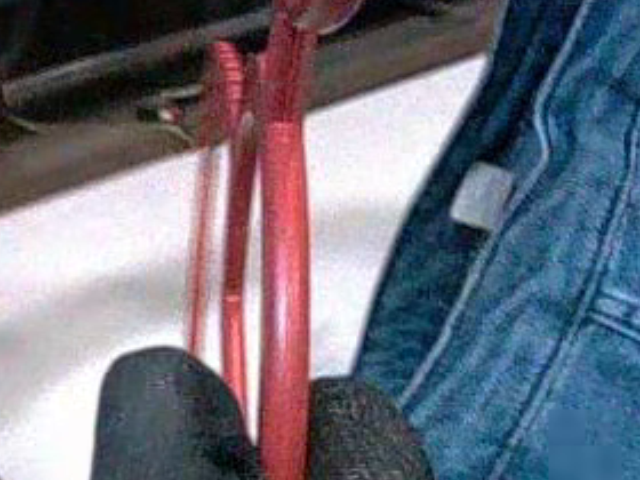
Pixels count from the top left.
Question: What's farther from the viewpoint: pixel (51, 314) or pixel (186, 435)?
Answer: pixel (51, 314)

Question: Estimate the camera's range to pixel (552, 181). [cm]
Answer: roughly 28.4 centimeters

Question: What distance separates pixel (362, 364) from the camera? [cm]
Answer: roughly 36.0 centimeters

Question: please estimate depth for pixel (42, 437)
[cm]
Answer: roughly 37.8 centimeters

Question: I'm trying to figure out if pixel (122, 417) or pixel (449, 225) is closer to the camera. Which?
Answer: pixel (122, 417)

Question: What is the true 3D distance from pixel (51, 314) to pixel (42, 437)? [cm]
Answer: roughly 12.3 centimeters

